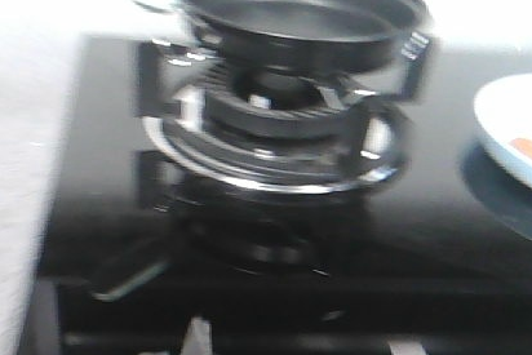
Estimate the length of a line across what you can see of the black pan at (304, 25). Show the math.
Actual size ≈ 14.3 cm
Opposite edges: (190, 25), (419, 25)
Apparent size = 419 - 190 = 229 px
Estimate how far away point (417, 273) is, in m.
0.330
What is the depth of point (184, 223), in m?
0.355
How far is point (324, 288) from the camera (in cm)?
31.6
